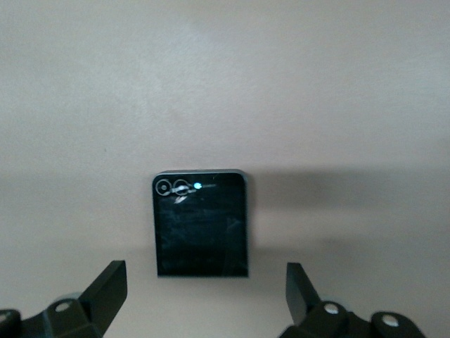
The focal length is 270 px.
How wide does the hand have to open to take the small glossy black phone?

0.069 m

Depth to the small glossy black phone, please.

0.199 m

